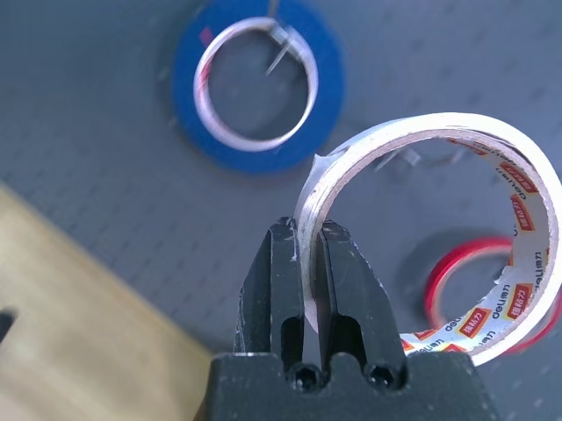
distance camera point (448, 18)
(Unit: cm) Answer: Close to 20.3 cm.
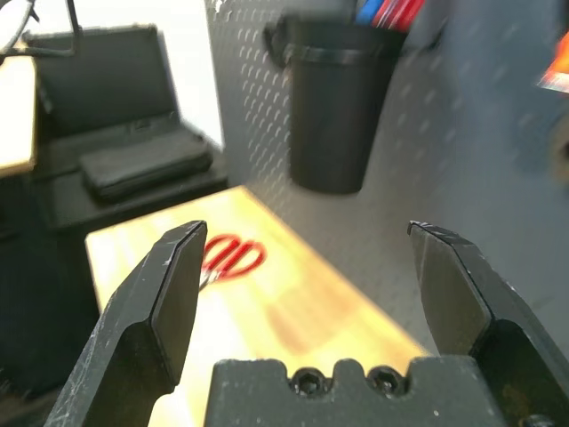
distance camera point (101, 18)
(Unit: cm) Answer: Close to 119.4 cm.
